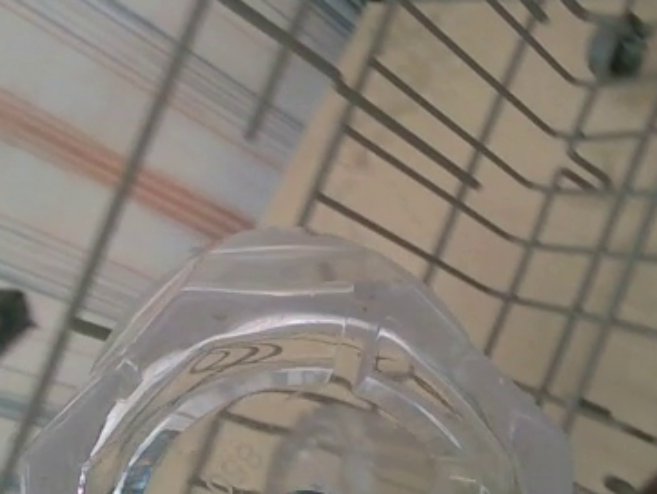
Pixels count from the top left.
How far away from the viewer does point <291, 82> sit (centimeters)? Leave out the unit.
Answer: 66.3
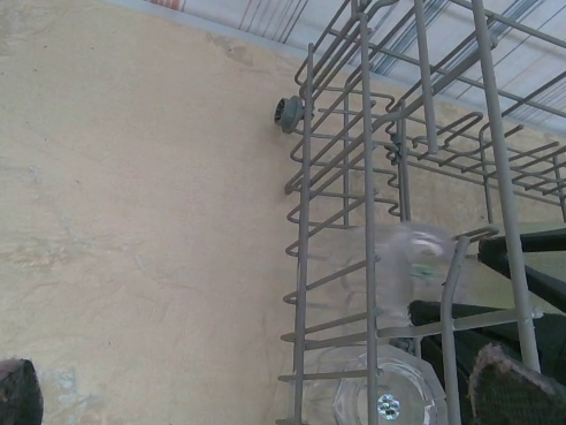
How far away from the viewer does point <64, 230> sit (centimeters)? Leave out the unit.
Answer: 33.3
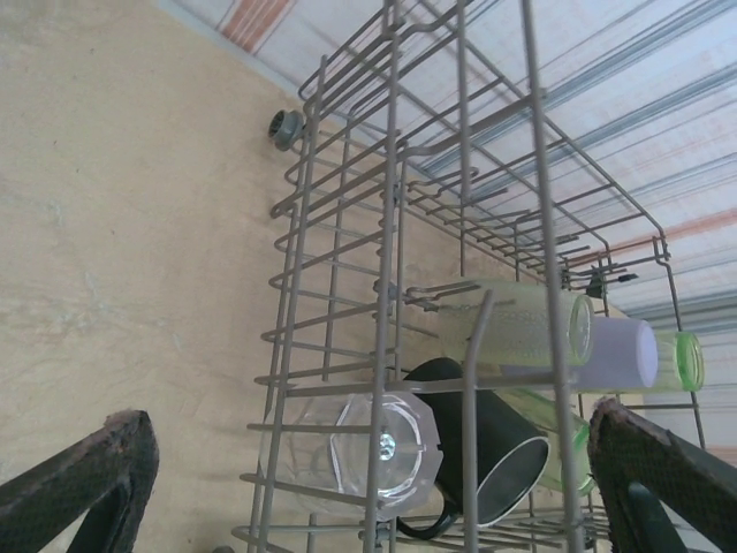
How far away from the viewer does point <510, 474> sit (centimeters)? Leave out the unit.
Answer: 32.3
